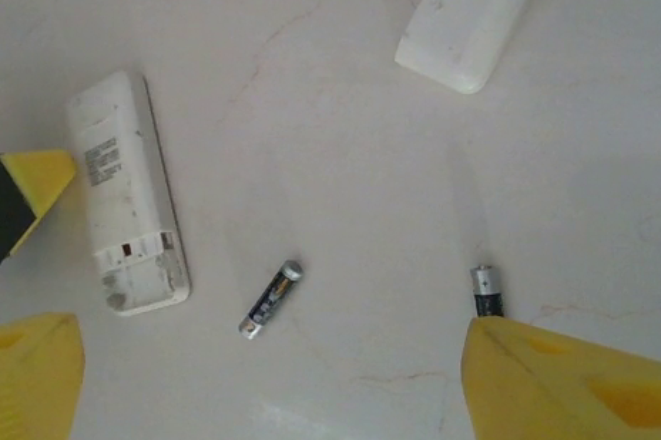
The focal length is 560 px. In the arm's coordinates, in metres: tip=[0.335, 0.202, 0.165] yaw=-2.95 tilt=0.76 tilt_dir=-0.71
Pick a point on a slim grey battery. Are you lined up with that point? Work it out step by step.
Slim grey battery: pixel (285, 279)
Going straight down, the gripper lands at: (462, 258)
Gap right in the picture ≈ -0.076 m
Gap up in the picture ≈ -0.014 m
Picture right, in the arm's axes = (cos(yaw), sin(yaw)) = (cos(-2.95), sin(-2.95)) = (-0.982, -0.190)
Picture up, in the arm's axes = (-sin(yaw), cos(yaw)) = (0.190, -0.982)
Move = gap right × picture right + gap up × picture up = -0.076 × (-0.982, -0.190) + (-0.014) × (0.190, -0.982) = (0.072, 0.028) m
Goal = tip + move = (0.335, 0.202) + (0.072, 0.028) = (0.407, 0.230) m
Distance to move = √(0.072² + 0.028²) = 0.077 m
Lined up (within 0.02 m)? 0.077 ≥ 0.02, so no
